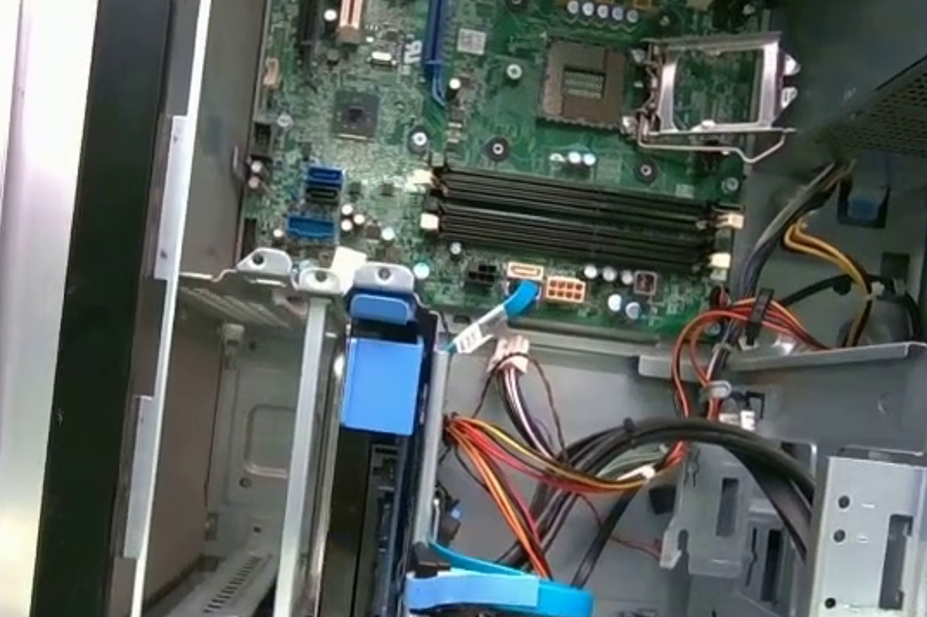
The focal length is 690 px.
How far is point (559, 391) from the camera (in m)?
0.365
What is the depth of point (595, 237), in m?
0.346
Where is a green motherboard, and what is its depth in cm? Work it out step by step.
Position in the image: (436, 135)
Endpoints: (257, 105), (742, 170)
Size in the image = sqrt((742 - 257)**2 + (170 - 105)**2) = 489 px
True size ~ 25.2 cm
Depth = focal length * true size / size in the image = 690 * 25.2 / 489 = 35.6 cm
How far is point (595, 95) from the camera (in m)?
0.352
